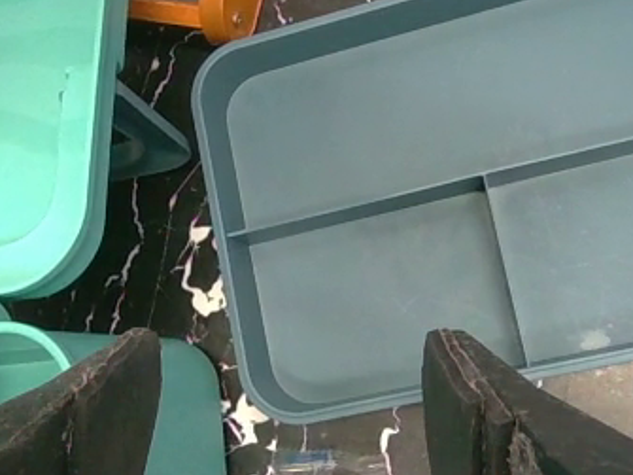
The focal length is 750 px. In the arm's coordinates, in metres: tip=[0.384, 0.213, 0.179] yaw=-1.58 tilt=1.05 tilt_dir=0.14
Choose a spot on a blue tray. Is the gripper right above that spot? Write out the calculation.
Blue tray: at (537, 156)
Going straight down, the gripper lands at: (399, 358)
Gap right in the picture ≈ 0.057 m
Gap up in the picture ≈ 0.081 m
Picture right, in the arm's axes = (cos(yaw), sin(yaw)) = (cos(-1.58), sin(-1.58)) = (-0.009, -1.000)
Picture up, in the arm's axes = (-sin(yaw), cos(yaw)) = (1.000, -0.009)
Move = gap right × picture right + gap up × picture up = 0.057 × (-0.009, -1.000) + 0.081 × (1.000, -0.009) = (0.080, -0.058) m
Target = tip + move = (0.384, 0.213) + (0.080, -0.058) = (0.464, 0.155) m
Distance to move = √(0.080² + (-0.058)²) = 0.099 m
Lined up (within 0.02 m)? 0.099 ≥ 0.02, so no
